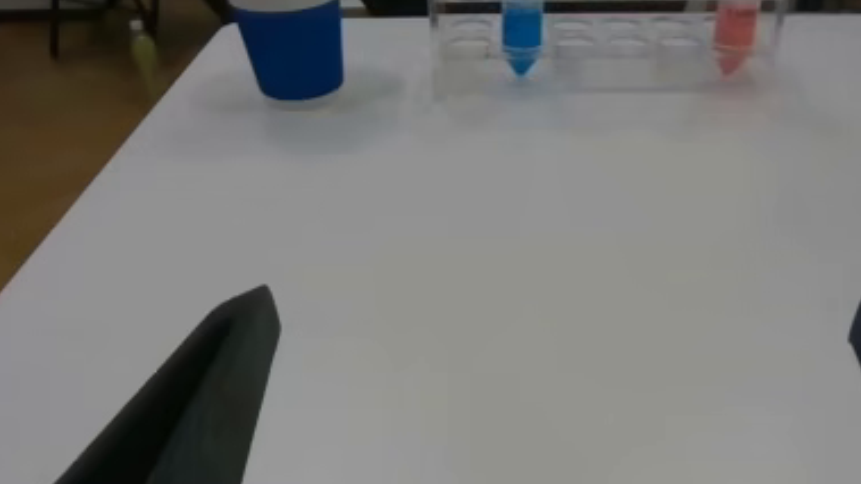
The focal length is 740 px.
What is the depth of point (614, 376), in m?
0.308
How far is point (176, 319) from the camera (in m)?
0.340
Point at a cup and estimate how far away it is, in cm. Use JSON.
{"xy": [289, 30], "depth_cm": 46.5}
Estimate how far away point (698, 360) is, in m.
0.315
